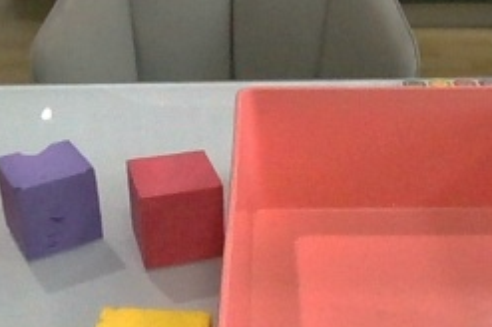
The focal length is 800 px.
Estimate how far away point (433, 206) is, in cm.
63.7
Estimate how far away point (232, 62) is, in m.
1.099
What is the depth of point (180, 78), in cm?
109.2
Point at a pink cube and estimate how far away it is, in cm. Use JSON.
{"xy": [178, 188], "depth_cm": 55.2}
